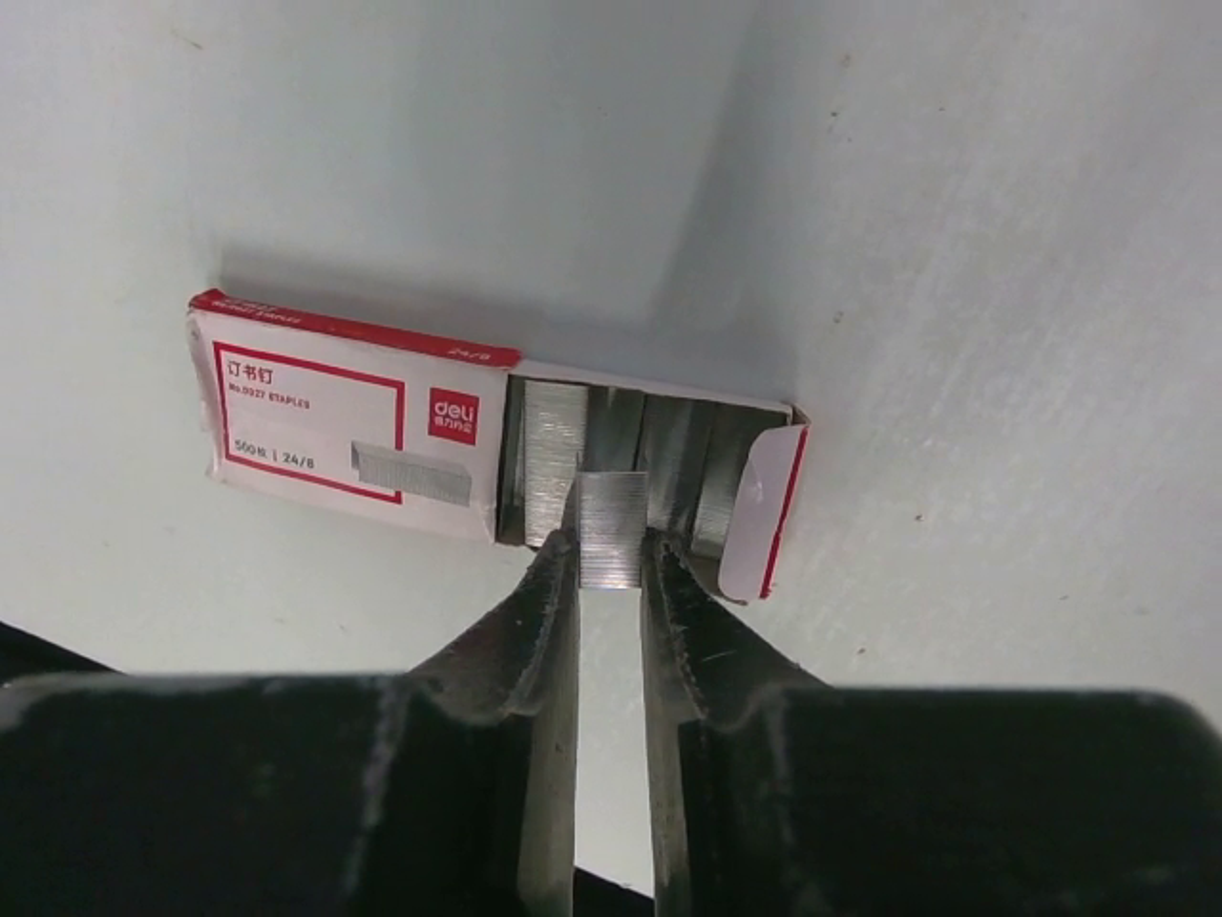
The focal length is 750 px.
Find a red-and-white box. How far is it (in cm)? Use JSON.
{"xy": [312, 396], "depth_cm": 14.8}
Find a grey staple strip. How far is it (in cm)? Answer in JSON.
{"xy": [434, 478], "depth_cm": 14.9}
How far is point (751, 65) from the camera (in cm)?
11.8
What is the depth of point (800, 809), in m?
0.034
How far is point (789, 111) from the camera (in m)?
0.119
